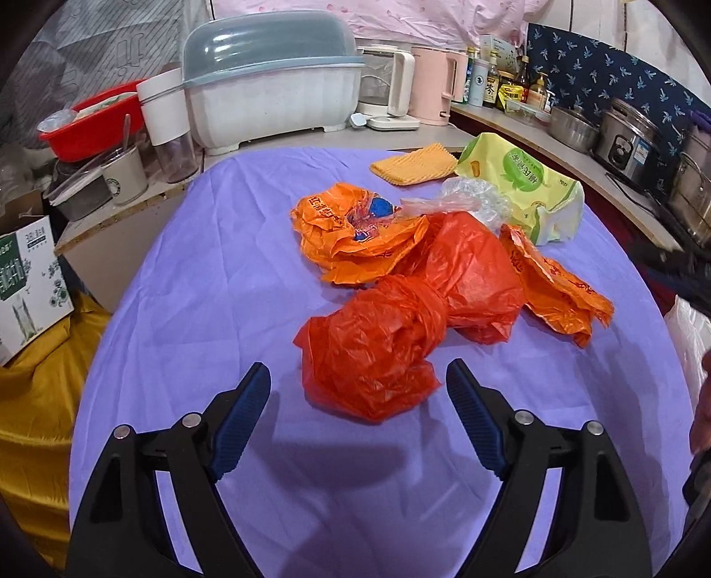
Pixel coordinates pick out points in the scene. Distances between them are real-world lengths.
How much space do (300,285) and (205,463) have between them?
0.154m

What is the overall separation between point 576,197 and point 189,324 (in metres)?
0.367

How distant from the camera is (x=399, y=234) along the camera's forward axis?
0.544ft

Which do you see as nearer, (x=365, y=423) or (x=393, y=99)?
(x=365, y=423)

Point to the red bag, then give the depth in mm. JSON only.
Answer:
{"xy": [413, 329], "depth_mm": 123}

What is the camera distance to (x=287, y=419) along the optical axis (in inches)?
5.39

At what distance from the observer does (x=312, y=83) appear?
0.426m

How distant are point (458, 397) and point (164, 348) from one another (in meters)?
0.188

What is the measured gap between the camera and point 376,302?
0.125 meters

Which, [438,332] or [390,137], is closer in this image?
[438,332]

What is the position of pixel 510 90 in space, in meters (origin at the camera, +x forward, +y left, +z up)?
(0.714, -0.592, 0.760)

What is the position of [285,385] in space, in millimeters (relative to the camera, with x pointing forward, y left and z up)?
(150, 42, -57)

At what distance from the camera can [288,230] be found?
24.4 cm

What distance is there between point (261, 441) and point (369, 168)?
12.65 inches

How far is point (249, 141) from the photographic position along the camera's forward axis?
49.7 cm

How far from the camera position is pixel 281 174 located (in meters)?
0.318

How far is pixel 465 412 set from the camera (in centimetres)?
9.1

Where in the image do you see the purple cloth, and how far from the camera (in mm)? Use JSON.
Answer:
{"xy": [213, 285], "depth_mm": 197}

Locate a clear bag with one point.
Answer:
(471, 202)

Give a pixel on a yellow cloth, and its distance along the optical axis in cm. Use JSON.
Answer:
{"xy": [413, 165], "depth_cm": 32.8}

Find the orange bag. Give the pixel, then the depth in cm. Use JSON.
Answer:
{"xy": [356, 240], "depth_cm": 17.6}

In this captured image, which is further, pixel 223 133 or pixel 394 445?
pixel 223 133
